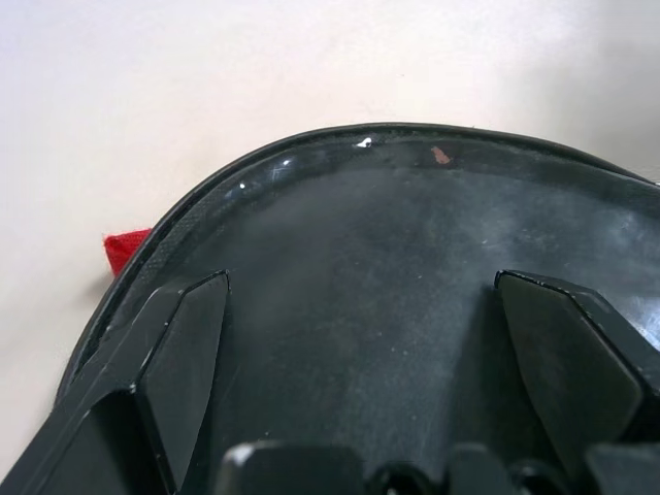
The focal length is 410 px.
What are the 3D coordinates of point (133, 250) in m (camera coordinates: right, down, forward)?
(-0.055, 0.000, 0.113)

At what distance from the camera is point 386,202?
12.6 cm

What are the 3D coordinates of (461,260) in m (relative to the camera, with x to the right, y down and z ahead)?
(0.036, 0.003, 0.112)

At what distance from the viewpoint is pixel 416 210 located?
12.4cm

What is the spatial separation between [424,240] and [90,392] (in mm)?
88

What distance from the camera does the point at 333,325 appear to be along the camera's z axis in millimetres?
101

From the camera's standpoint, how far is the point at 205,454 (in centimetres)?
8.6

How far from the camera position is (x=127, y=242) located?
118 mm

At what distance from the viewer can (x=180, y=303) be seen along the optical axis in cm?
7.2

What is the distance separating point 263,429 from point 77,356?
0.045 m

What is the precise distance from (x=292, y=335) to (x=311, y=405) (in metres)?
0.017

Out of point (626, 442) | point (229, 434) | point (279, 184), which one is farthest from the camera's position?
point (279, 184)

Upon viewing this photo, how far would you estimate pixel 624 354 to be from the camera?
6.2cm

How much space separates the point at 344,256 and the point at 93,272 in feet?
0.254

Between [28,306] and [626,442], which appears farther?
[28,306]

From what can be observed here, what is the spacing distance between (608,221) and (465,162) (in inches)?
1.81

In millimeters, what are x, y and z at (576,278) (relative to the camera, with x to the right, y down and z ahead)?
(67, 8, 110)

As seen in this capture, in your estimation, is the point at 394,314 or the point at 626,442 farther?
the point at 394,314

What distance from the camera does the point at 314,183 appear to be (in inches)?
5.12

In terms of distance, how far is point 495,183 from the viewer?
0.130m

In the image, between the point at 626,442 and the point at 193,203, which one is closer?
the point at 626,442

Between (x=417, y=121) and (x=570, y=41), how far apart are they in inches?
4.22

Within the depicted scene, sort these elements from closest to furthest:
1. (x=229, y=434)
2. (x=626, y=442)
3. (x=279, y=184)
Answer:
(x=626, y=442) < (x=229, y=434) < (x=279, y=184)
